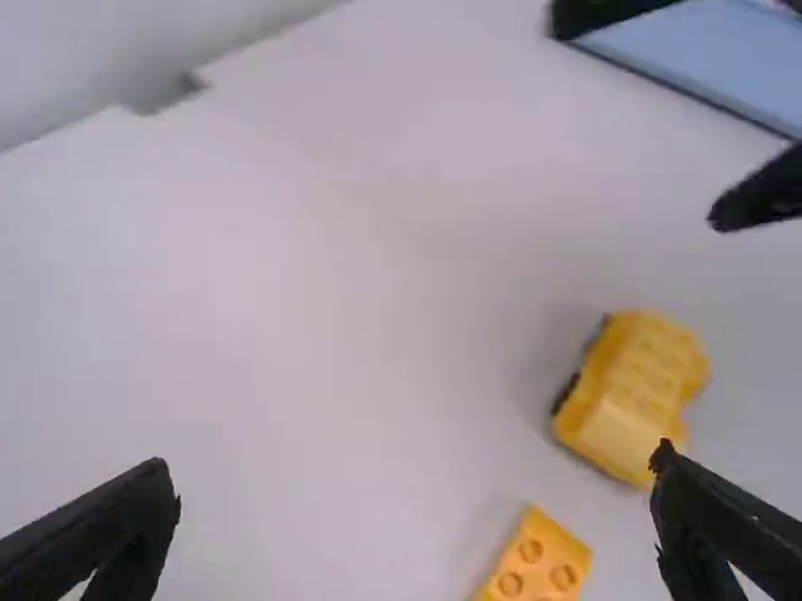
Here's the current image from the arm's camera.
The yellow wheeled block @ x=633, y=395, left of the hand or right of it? right
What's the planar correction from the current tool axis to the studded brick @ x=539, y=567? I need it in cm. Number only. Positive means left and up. [-5.2, -11.3]
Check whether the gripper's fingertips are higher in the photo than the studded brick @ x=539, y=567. yes
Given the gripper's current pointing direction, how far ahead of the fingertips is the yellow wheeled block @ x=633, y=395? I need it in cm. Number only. 12.1
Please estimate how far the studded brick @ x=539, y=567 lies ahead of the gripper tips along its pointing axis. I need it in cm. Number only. 6.2
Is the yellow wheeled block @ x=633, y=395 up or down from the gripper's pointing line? down
